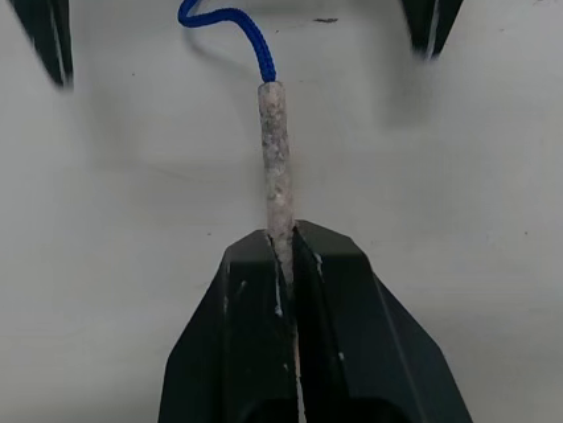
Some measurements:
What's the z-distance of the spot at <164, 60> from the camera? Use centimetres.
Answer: 13.0 cm.
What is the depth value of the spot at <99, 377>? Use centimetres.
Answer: 10.6 cm.
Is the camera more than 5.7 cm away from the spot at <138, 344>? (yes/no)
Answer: Yes.
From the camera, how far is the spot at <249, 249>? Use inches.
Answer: 3.4 in.
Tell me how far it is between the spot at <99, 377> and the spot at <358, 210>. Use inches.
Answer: 2.6 in.
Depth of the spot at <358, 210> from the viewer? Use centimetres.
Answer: 12.1 cm.
